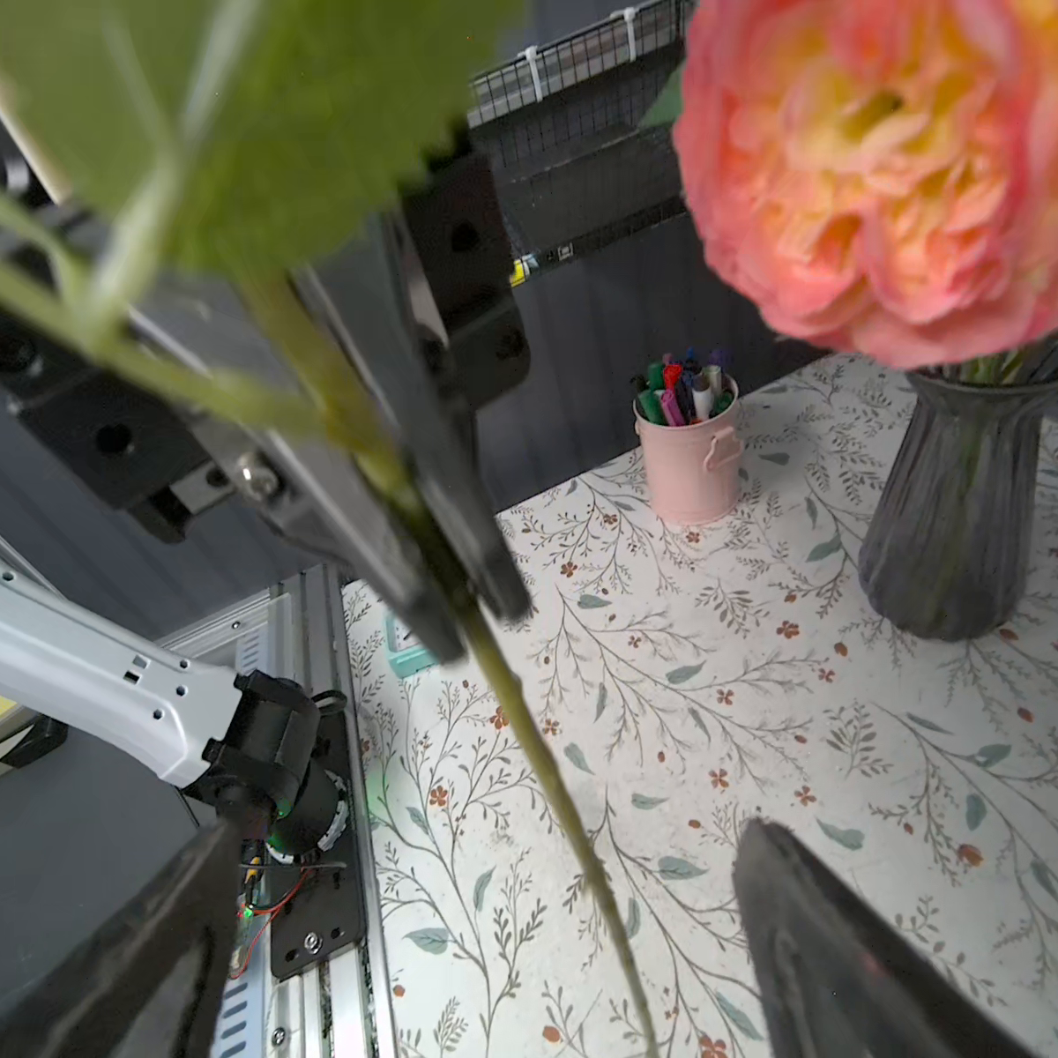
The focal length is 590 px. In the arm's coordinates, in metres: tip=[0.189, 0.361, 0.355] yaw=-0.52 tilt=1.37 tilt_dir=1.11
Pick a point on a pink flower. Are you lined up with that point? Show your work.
Pink flower: pixel (996, 189)
Going straight down, the gripper lands: below the picture
Offset right in the picture: about 0.086 m
Offset up in the picture: about 0.046 m
Picture right, in the arm's axes = (cos(yaw), sin(yaw)) = (cos(-0.52), sin(-0.52)) = (0.868, -0.497)
Picture up, in the arm's axes = (-sin(yaw), cos(yaw)) = (0.497, 0.868)
Move = offset right * picture right + offset up * picture up = 0.086 * (0.868, -0.497) + 0.046 * (0.497, 0.868) = (0.098, -0.003) m
New position = tip + move = (0.189, 0.361) + (0.098, -0.003) = (0.287, 0.358) m
Distance to move = sqrt(0.098^2 + (-0.003)^2) = 0.098 m
Lined up (within 0.02 m)? 0.098 >= 0.02, so no
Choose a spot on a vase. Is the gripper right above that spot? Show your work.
Vase: pixel (943, 556)
Going straight down, the gripper lands: below the picture
Offset right in the picture: about 0.242 m
Offset up in the picture: about 0.261 m
Picture right, in the arm's axes = (cos(yaw), sin(yaw)) = (cos(-0.52), sin(-0.52)) = (0.868, -0.497)
Picture up, in the arm's axes = (-sin(yaw), cos(yaw)) = (0.497, 0.868)
Move = offset right * picture right + offset up * picture up = 0.242 * (0.868, -0.497) + 0.261 * (0.497, 0.868) = (0.340, 0.106) m
New position = tip + move = (0.189, 0.361) + (0.340, 0.106) = (0.529, 0.467) m
Distance to move = sqrt(0.340^2 + 0.106^2) = 0.356 m
Lined up (within 0.02 m)? 0.356 >= 0.02, so no
